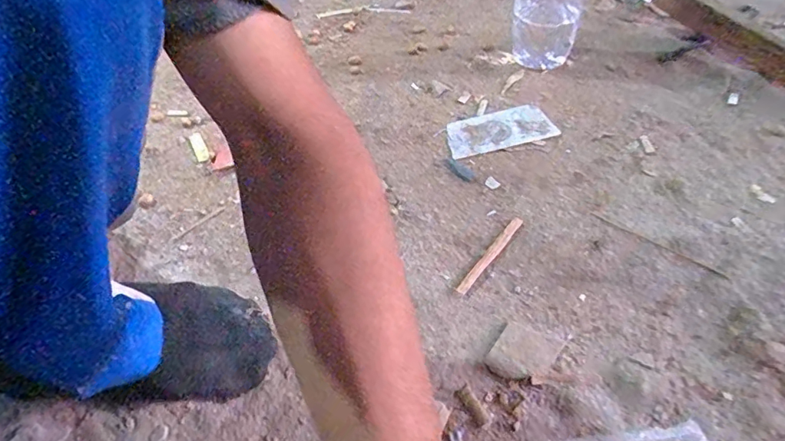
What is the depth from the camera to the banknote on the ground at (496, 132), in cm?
62.2
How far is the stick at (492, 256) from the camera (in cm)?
48.1
